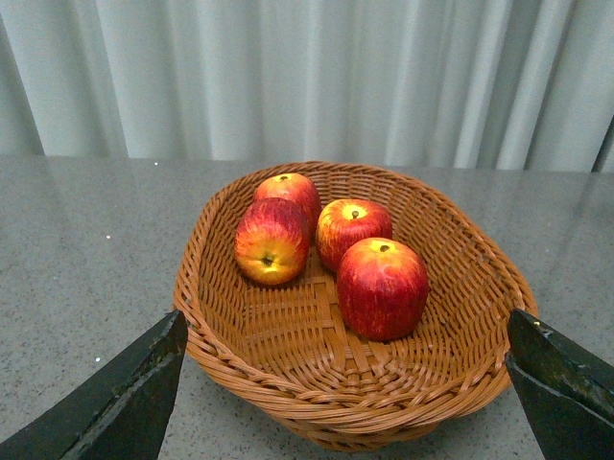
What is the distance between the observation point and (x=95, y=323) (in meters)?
0.314

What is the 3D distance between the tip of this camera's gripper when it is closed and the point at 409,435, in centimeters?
12.3

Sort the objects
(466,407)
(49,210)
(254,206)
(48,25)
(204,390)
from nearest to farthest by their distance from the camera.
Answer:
(466,407)
(204,390)
(254,206)
(49,210)
(48,25)

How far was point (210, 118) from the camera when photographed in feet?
2.136

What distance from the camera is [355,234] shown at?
32.3 cm

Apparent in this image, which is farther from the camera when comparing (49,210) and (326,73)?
(326,73)

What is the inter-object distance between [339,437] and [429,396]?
0.050 m

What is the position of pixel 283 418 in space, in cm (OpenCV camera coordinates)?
(-1.1, 8.7, 18.2)

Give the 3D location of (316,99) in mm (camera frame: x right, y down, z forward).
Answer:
(15, -223, 623)

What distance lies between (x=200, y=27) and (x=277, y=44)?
0.398 ft

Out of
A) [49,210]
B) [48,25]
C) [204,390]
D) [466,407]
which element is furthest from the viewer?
[48,25]

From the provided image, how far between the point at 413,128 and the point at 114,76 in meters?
0.494

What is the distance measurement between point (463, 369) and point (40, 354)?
0.998 feet

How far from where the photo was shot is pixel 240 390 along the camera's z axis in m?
0.181

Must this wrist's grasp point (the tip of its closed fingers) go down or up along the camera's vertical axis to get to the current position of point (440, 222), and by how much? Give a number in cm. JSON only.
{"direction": "up", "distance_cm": 3.4}

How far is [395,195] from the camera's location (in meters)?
0.430

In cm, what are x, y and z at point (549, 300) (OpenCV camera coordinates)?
(22.5, 6.0, 35.2)

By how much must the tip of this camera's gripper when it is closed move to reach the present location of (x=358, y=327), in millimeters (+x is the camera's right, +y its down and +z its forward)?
(29, 45, 176)

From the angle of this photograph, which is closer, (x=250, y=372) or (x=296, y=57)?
(x=250, y=372)

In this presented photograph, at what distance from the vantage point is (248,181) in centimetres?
41.8

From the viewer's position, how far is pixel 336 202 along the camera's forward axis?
35.6cm

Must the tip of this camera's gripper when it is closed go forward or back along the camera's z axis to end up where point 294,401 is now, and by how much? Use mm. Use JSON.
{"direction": "forward", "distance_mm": 73}

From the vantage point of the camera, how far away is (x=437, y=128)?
66.0cm

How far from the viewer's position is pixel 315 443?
0.226 m

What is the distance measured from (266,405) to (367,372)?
10.4 cm

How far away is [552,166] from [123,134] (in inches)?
30.04
